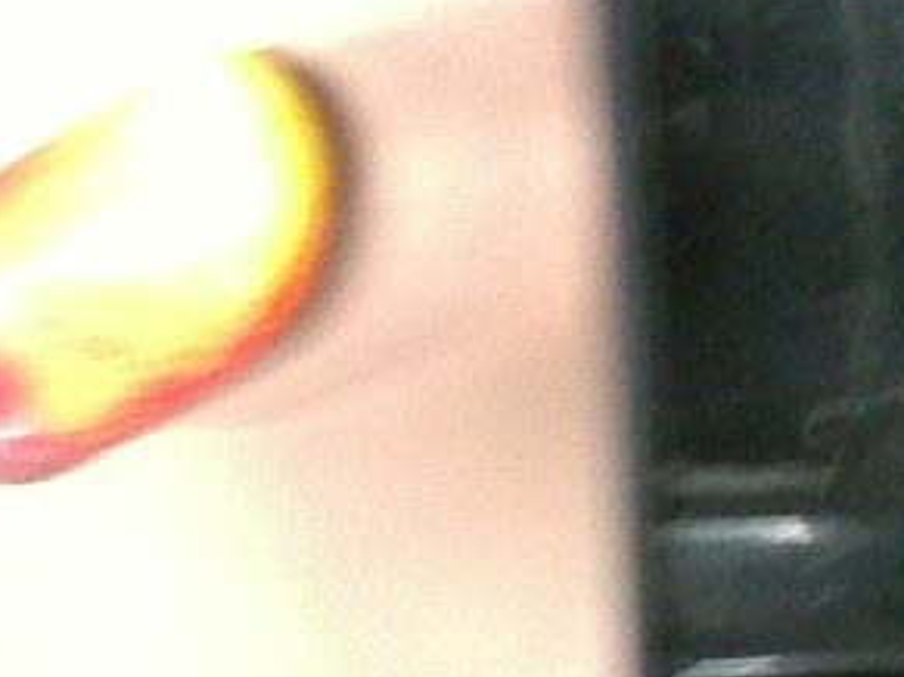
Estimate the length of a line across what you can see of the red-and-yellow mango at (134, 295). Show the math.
Real span: about 6.0 cm
Edges: (45, 146), (197, 399)
Span in pixels = sqrt((197 - 45)^2 + (399 - 146)^2) = 295 px
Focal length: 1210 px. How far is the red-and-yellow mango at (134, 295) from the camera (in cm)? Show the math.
Distance from the camera = focal length * real span / span in pixels = 1210 * 6.0 / 295 = 24.6 cm
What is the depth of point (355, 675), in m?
0.366
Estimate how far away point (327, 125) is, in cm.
28.1
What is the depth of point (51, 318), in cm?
24.6
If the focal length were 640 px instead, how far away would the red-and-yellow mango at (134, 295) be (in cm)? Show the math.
Distance from the camera = focal length * real span / span in pixels = 640 * 6.0 / 295 = 13.0 cm
